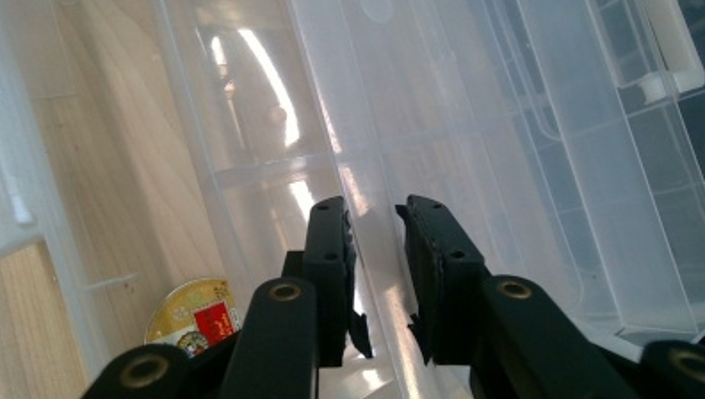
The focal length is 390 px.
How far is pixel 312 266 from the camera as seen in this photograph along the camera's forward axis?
0.249 ft

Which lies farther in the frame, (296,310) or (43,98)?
(43,98)

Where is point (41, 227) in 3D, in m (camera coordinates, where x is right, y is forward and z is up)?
(-0.111, 0.134, -0.010)

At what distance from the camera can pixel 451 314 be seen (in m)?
0.07

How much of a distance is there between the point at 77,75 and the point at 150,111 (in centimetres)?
4.5

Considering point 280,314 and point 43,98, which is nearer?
point 280,314

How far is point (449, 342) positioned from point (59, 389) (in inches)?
9.00

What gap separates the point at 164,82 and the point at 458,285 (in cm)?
25.5

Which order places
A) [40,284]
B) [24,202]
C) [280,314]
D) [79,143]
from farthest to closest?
[79,143] > [40,284] > [24,202] > [280,314]

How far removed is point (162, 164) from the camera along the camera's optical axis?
24.9cm

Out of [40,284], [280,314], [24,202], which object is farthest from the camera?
[40,284]

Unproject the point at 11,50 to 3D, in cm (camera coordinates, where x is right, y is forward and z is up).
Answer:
(-13.0, 14.4, 5.7)

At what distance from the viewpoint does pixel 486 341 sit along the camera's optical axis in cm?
6.6

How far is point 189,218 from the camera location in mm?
250

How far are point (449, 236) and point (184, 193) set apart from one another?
213 mm

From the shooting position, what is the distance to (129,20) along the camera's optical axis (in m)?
0.26

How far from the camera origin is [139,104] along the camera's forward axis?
0.817 ft

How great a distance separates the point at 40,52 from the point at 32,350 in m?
0.17

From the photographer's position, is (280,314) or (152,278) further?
(152,278)

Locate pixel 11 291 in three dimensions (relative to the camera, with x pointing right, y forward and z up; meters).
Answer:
(-0.181, 0.199, -0.049)

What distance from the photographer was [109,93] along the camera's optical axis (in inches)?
9.49

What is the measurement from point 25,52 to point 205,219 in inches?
5.62

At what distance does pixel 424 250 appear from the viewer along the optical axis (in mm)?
84
